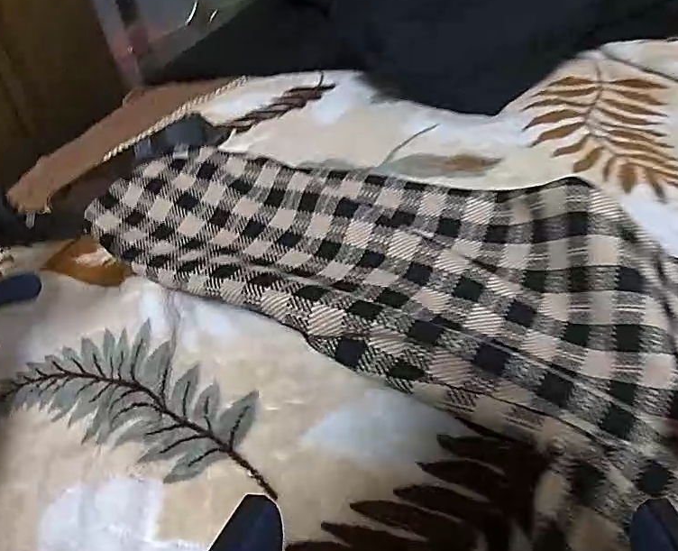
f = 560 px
Give an estimate of the distance between the spot at pixel column 534, row 36 and the spot at pixel column 169, row 473. (Unit: mm) Use a full sentence.
The distance from the spot at pixel column 534, row 36 to the spot at pixel column 169, row 473 is 374 mm.

So how far away from us is the spot at pixel column 198, row 155 in this picture? (Unit: mm) Use a full sentence.
In camera coordinates, the spot at pixel column 198, row 155 has a depth of 388 mm.

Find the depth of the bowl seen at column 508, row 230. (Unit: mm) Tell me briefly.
The camera can't see the bowl from here.

I want to know how far the leaf-print blanket seen at column 123, row 528 is from the camera. (Unit: mm) Use a full sentence.
The camera is separated from the leaf-print blanket seen at column 123, row 528 by 219 mm.

